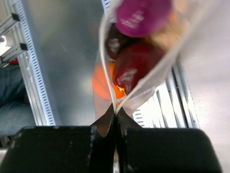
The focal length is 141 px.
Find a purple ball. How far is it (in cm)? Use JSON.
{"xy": [142, 12], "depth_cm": 20.2}
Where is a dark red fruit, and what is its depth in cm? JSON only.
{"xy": [136, 66], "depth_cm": 21.7}
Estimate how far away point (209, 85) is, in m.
0.313
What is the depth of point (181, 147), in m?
0.036
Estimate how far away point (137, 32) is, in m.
0.221
